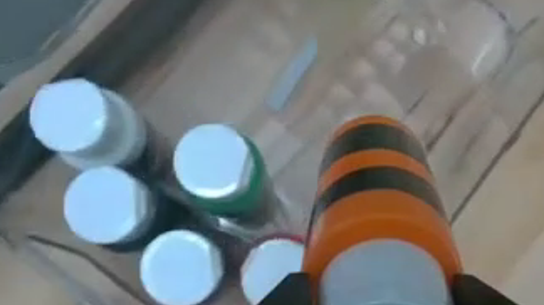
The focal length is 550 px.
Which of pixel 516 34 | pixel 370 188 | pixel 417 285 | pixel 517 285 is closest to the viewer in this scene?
pixel 417 285

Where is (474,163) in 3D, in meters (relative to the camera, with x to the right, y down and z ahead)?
(0.114, 0.006, 0.295)

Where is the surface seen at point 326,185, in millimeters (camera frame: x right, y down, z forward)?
(13, 8, 127)

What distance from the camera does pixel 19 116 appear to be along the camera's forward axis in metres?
0.300

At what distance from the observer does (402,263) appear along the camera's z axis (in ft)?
0.283

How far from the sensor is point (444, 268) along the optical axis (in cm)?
9.5

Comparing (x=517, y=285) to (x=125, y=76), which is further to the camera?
(x=125, y=76)

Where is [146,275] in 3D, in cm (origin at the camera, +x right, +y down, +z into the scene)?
(-4.2, 4.2, 19.0)

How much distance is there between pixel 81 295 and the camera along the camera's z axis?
293mm

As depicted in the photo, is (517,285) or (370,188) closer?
(370,188)

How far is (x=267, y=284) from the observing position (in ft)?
0.602

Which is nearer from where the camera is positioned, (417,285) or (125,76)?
(417,285)

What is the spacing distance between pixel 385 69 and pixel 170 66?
4.68 inches

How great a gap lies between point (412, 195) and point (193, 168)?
0.102m

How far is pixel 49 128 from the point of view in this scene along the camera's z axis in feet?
0.659

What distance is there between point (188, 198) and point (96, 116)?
42 mm

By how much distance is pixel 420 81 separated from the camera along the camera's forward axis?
1.003 ft

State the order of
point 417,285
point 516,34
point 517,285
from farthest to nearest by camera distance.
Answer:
point 516,34 → point 517,285 → point 417,285

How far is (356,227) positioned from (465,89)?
23.1 centimetres

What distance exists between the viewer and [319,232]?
0.105m

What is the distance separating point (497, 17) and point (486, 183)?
99mm

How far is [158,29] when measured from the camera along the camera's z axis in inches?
12.21
